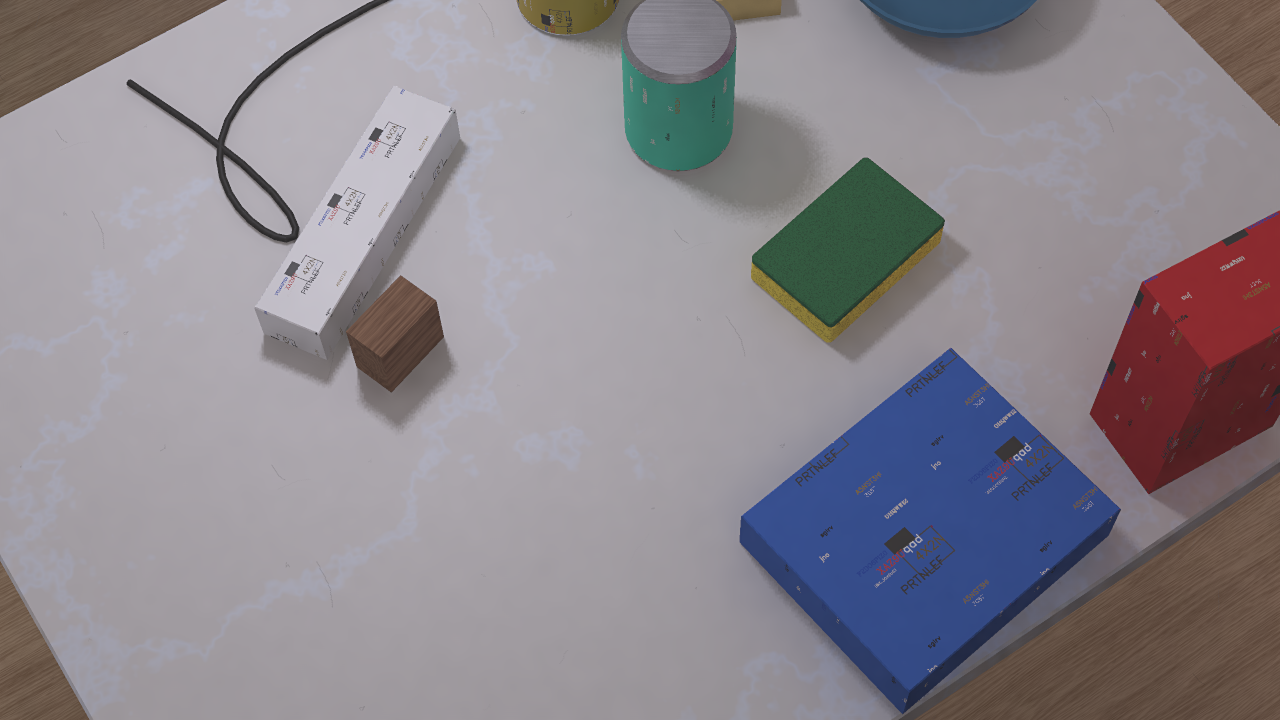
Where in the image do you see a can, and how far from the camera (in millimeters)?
(678, 81), 1309 millimeters

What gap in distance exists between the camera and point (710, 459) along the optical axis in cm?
130.5

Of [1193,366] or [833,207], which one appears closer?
[1193,366]

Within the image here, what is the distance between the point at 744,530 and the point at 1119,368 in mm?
245

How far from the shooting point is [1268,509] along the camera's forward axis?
86.71 inches

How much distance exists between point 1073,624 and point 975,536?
962 millimetres

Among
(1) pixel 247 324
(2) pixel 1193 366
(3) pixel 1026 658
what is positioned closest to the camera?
(2) pixel 1193 366

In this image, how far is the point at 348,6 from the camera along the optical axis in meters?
1.474

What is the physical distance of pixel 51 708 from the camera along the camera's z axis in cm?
212.3

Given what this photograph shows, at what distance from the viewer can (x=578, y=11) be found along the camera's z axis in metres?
1.431

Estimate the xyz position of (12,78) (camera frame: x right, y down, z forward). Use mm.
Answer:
(-753, -338, 2489)

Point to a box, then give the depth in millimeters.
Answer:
(358,223), 1347 millimeters

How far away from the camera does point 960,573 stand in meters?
1.222

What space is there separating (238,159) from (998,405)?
1.762 feet

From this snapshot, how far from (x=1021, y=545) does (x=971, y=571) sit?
0.035m

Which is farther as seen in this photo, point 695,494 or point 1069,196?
point 1069,196

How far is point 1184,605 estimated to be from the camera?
2.154 m

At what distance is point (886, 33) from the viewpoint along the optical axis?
1455mm

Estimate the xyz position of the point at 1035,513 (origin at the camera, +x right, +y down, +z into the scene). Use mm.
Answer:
(236, 92, 1239)
